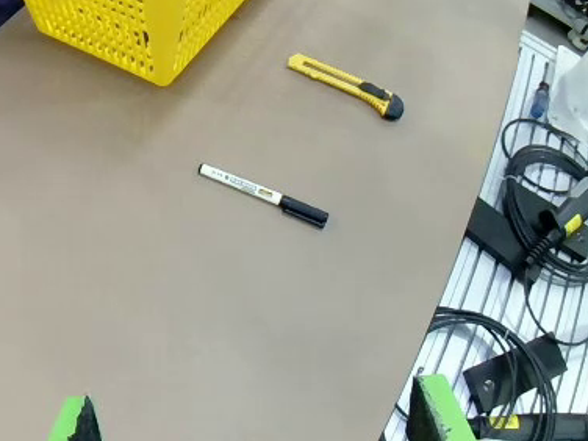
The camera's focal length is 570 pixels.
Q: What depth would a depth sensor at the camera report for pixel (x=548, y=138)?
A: 35.2 inches
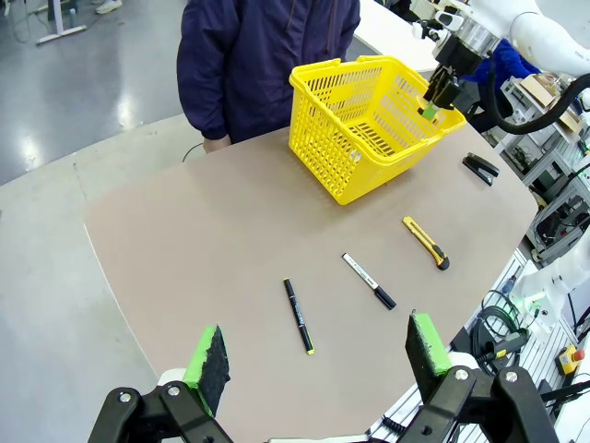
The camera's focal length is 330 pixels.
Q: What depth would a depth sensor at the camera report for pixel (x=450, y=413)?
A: 2.9 inches
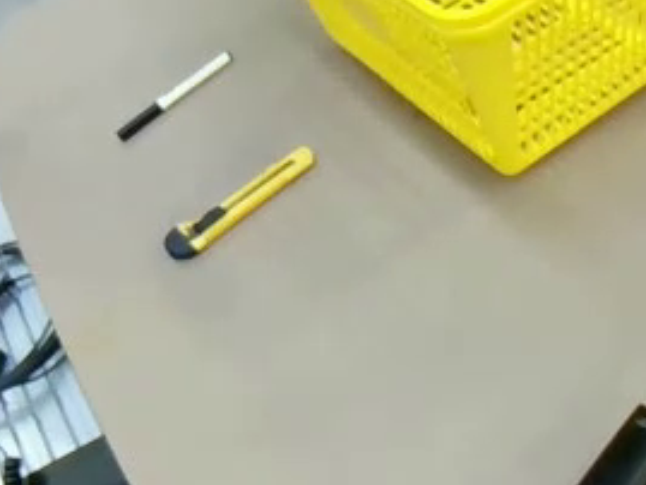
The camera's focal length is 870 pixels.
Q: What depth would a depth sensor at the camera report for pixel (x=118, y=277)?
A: 28.7 inches
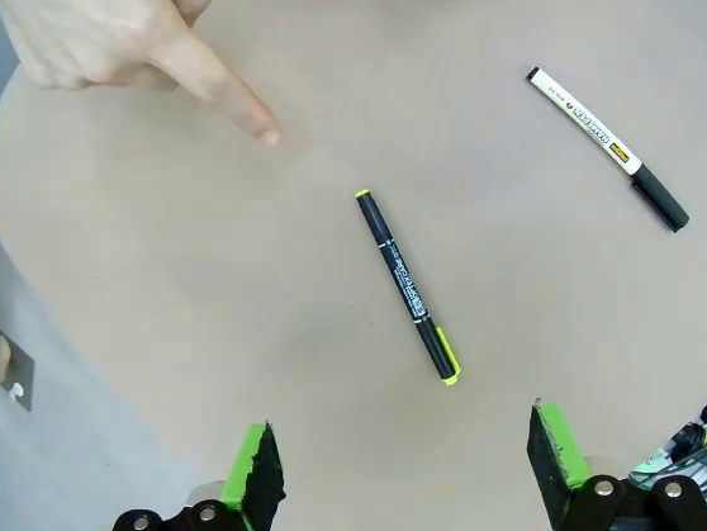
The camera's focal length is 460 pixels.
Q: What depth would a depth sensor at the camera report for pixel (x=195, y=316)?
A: 12.3 inches
